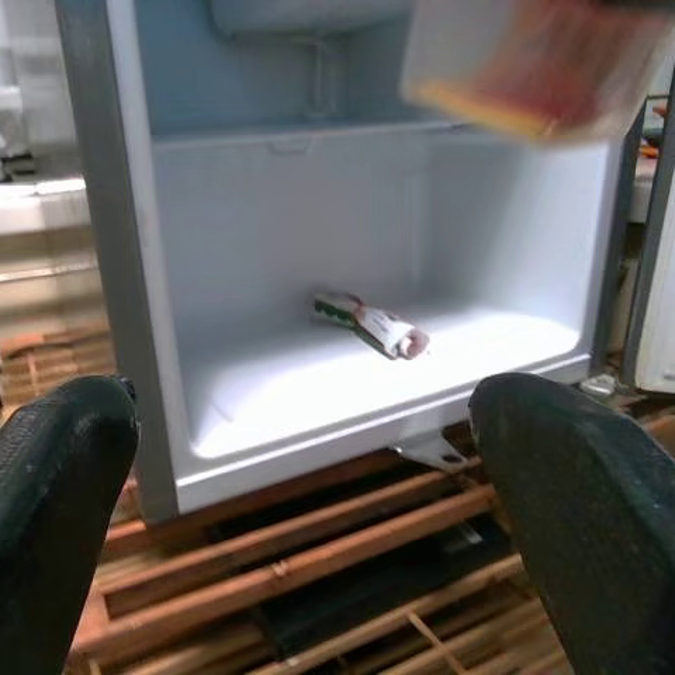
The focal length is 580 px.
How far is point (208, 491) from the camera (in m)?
0.364
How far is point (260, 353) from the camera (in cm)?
50.9
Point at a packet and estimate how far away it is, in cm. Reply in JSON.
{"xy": [371, 325], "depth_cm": 50.7}
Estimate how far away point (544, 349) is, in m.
0.486
